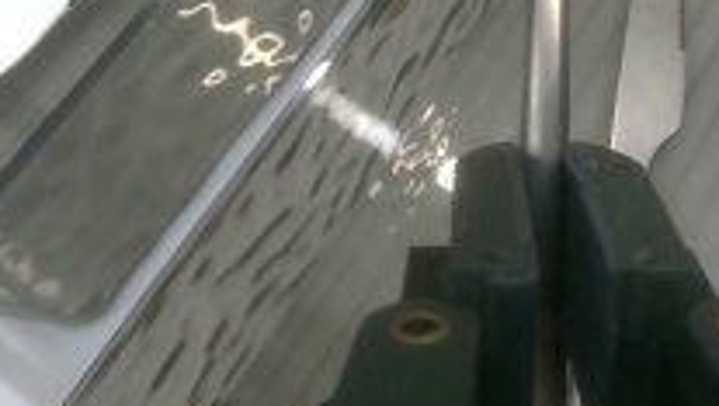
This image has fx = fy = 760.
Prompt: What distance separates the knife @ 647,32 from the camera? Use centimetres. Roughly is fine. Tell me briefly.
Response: Looking through the camera, the knife @ 647,32 is about 23 cm away.

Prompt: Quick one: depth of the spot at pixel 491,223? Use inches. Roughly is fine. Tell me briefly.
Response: The estimated depth of the spot at pixel 491,223 from the camera is 3 in.

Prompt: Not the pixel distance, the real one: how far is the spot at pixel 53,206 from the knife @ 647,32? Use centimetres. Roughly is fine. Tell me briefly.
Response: The Euclidean distance from the spot at pixel 53,206 to the knife @ 647,32 measures 18 cm.

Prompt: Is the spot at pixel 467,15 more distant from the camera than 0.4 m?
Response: no

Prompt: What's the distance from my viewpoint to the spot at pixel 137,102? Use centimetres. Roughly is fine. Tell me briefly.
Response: The z-distance from the camera to the spot at pixel 137,102 is 19 cm.

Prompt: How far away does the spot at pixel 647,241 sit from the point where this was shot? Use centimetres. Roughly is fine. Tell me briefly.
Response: Looking through the camera, the spot at pixel 647,241 is about 7 cm away.

